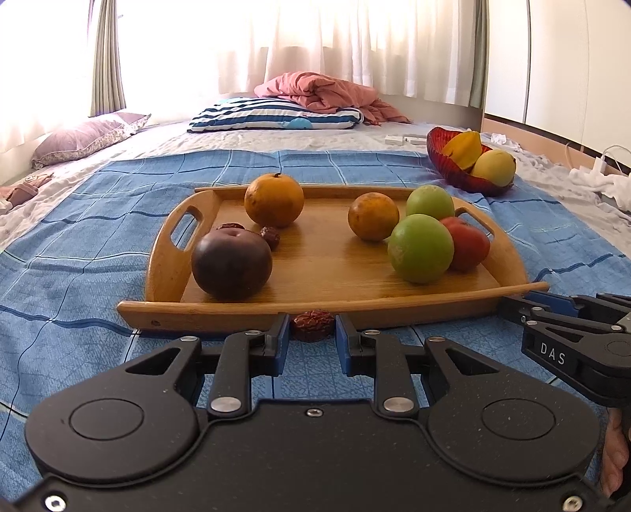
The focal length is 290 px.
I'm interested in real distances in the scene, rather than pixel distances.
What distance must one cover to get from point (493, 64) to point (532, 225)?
4.959 ft

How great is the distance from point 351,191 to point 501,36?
1.648 metres

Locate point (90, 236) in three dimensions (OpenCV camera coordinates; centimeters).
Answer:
(-29.7, -1.5, 30.8)

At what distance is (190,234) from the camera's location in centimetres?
31.1

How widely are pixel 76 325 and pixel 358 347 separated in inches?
9.24

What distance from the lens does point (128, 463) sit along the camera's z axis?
3.5 centimetres

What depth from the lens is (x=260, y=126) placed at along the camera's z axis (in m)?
1.052

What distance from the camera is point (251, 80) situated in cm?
141.2

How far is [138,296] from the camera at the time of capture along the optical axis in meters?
0.219

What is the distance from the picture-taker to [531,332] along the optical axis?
0.132 m

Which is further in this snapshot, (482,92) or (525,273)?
(482,92)

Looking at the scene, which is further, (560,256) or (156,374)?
(560,256)

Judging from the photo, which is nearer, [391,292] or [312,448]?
[312,448]

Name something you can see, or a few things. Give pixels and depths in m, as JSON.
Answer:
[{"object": "dark plum", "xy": [232, 263], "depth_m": 0.207}, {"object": "red tomato", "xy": [467, 243], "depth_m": 0.251}, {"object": "pink quilt", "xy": [327, 95], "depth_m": 1.048}, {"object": "wrinkled red date", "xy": [312, 322], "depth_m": 0.148}]

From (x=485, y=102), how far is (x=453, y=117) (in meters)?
0.253

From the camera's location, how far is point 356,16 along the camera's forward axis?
49.57 inches

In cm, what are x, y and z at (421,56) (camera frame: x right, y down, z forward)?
(65.0, -115.7, 141.9)

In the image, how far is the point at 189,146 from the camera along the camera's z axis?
2.678 feet
